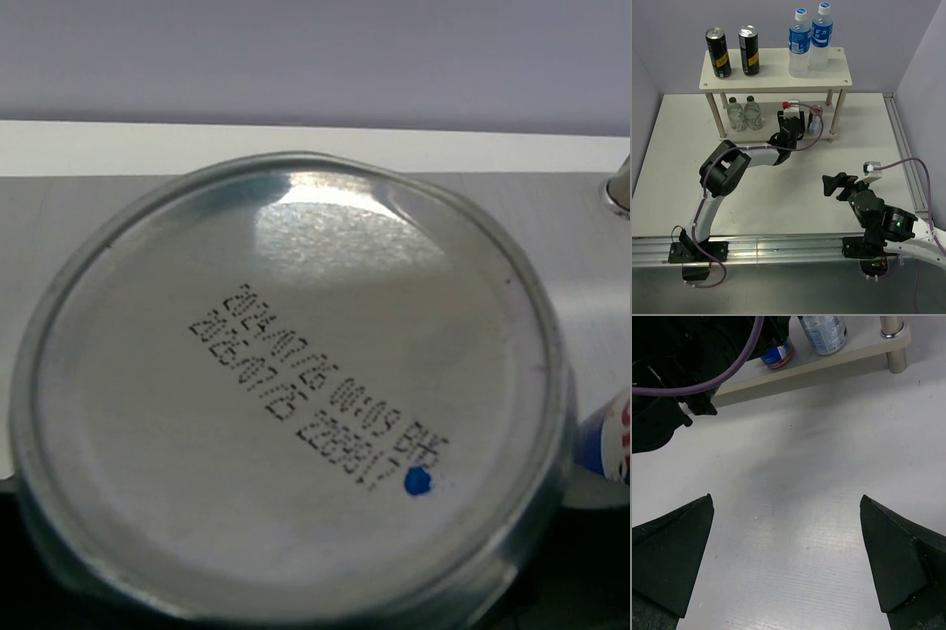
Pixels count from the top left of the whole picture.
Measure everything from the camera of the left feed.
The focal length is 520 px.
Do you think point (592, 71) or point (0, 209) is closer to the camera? Pretty sure it's point (0, 209).
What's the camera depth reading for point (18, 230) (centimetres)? Roughly 22.2 centimeters from the viewpoint.
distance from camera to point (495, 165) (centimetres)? I'd say 34.0 centimeters.
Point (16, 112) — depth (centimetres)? About 35.8 centimeters from the camera.
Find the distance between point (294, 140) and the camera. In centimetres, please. The camera is 34.7 centimeters from point (294, 140).
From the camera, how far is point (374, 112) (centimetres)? Roughly 36.6 centimeters.
